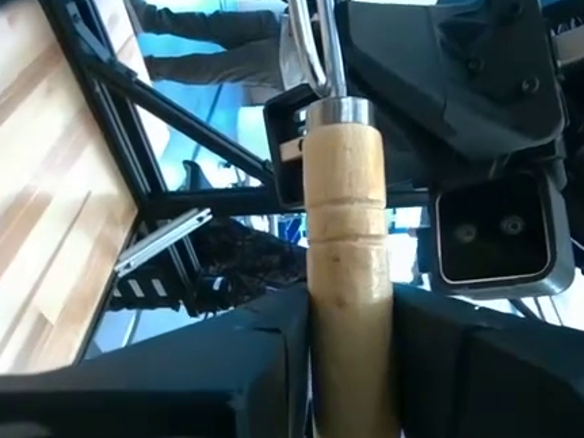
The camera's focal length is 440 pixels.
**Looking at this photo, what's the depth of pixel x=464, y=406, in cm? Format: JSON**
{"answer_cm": 6.3}

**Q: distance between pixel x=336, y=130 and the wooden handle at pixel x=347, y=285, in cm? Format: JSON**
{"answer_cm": 3.3}

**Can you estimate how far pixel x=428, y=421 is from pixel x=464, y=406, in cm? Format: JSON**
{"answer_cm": 1.5}

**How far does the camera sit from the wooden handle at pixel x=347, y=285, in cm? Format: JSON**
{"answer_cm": 8.9}

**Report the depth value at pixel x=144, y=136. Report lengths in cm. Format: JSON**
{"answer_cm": 63.5}

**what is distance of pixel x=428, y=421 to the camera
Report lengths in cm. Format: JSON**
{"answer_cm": 7.6}

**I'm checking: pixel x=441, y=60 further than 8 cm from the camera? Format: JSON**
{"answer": true}

